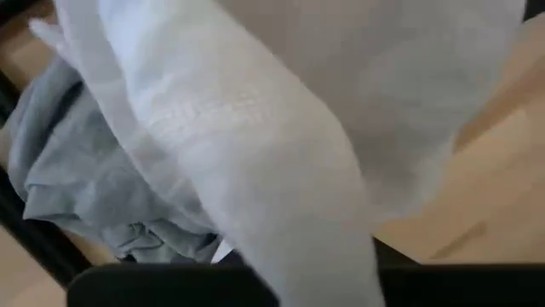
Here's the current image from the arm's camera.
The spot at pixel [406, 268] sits 37 mm from the camera.
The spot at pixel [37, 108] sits 181 mm from the camera.
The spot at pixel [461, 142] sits 304 mm from the camera.
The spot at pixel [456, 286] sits 35 mm from the camera.
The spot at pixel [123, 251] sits 235 mm from the camera.
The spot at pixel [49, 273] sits 244 mm from the camera.
